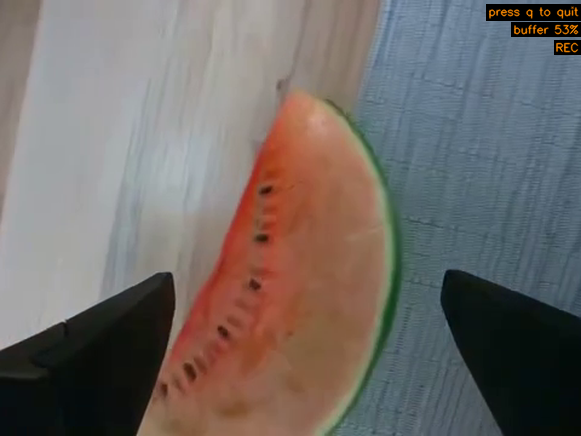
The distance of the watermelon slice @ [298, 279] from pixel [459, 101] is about 9.9 centimetres.
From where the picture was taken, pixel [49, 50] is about 14.7 centimetres away.
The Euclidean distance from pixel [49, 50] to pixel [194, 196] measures 8.0 centimetres.
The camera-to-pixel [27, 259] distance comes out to 15.1 centimetres.
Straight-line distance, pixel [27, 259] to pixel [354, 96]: 14.6 centimetres.
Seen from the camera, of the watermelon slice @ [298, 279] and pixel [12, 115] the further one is pixel [12, 115].
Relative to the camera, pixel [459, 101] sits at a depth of 16.0 centimetres.
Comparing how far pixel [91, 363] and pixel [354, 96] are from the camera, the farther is pixel [354, 96].
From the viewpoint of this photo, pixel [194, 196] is 15.4 centimetres away.
